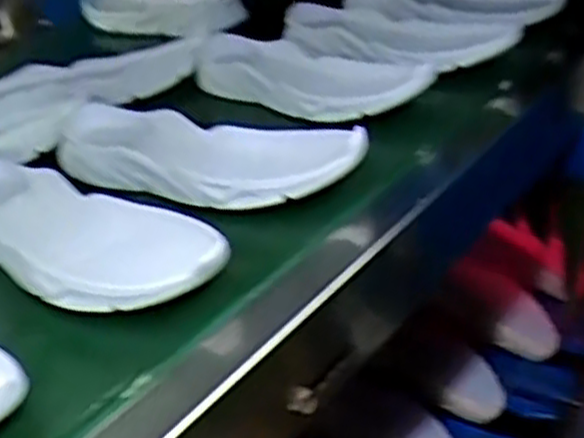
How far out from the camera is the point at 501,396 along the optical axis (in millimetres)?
882

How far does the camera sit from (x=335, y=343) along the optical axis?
0.893m

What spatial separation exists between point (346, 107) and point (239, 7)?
1.049 feet

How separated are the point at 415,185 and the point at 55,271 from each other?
27.0 centimetres

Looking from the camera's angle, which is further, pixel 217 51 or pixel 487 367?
pixel 487 367

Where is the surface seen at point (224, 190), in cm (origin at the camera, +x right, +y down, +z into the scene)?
(-4.7, -2.0, 55.1)

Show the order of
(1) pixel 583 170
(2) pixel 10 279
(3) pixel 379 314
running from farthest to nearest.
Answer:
1. (3) pixel 379 314
2. (1) pixel 583 170
3. (2) pixel 10 279

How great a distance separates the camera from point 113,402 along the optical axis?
41.0 cm

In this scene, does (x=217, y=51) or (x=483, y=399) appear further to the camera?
(x=483, y=399)

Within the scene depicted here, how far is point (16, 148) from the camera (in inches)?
26.03

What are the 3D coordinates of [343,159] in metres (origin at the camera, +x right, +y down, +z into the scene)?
(0.034, -0.039, 0.520)

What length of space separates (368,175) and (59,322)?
0.773ft

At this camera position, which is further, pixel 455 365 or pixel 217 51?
pixel 455 365

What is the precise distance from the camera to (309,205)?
1.792 ft

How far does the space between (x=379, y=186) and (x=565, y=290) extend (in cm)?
48.2

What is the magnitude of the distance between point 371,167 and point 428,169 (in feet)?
0.252

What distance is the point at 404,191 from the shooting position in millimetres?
588

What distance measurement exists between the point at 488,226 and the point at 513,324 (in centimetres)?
13.5

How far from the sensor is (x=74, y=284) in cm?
47.2

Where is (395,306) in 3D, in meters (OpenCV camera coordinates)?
(0.125, 0.105, 0.953)

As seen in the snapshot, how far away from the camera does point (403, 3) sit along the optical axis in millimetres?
785

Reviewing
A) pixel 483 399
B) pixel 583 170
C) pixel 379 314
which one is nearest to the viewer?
pixel 583 170

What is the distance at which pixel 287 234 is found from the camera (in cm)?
53.7
